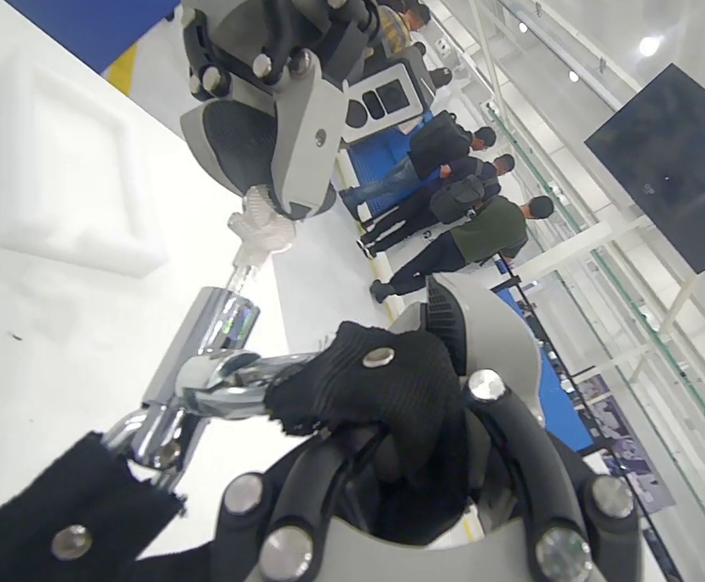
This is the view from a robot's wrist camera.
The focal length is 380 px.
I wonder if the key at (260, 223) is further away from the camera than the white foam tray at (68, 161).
no
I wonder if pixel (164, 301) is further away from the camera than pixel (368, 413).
yes
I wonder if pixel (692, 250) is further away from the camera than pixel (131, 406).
yes
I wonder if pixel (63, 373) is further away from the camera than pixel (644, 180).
no
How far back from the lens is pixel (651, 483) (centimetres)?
358.7
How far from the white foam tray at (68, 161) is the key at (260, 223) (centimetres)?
42.5
